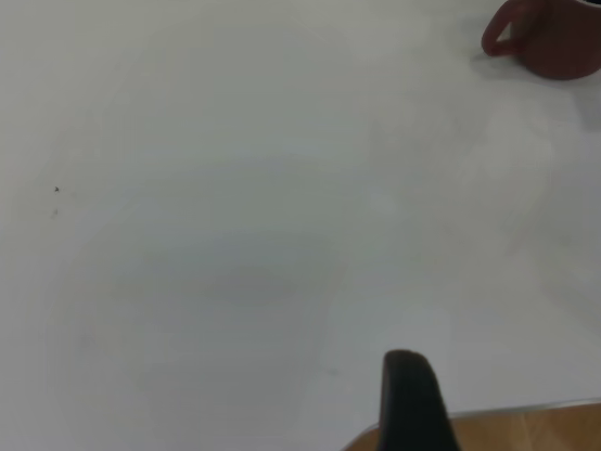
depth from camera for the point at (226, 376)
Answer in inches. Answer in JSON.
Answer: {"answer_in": 18.4}
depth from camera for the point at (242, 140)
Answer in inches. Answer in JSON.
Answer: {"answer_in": 22.1}
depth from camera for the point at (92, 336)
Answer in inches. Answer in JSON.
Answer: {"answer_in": 18.8}
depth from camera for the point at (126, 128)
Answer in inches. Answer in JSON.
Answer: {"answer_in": 22.3}
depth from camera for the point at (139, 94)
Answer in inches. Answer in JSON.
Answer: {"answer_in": 22.9}
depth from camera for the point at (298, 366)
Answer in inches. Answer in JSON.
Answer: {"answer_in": 18.5}
